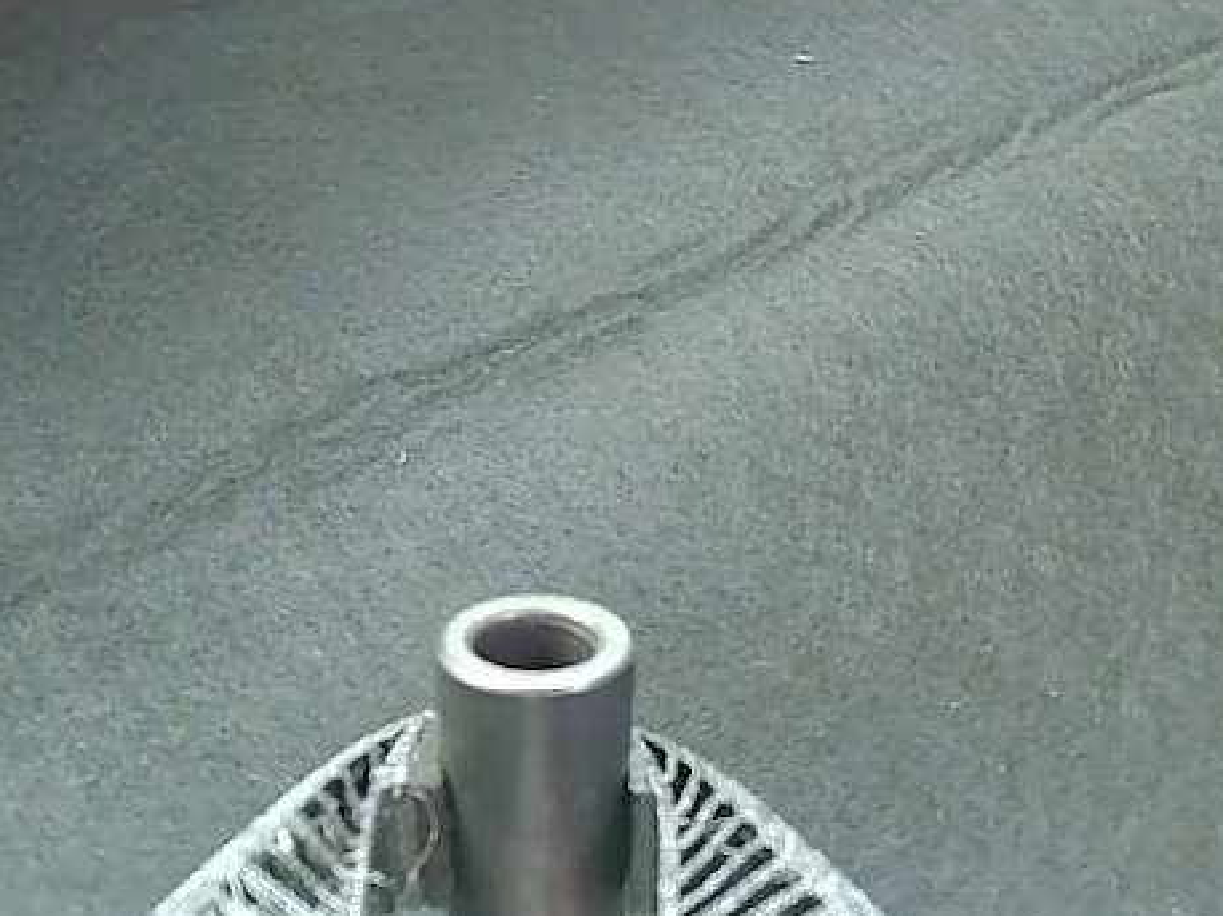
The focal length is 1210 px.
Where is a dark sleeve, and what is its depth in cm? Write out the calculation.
Location: (535, 826)
Edge pixels: (447, 791), (628, 791)
Size in pixels = 628 - 447 = 181 px
Physical size ≈ 1.8 cm
Distance from the camera = focal length · physical size / size in pixels = 1210 · 1.8 / 181 = 12.0 cm
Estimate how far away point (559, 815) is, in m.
0.12
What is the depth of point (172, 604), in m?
0.22
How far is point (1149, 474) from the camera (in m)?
0.27
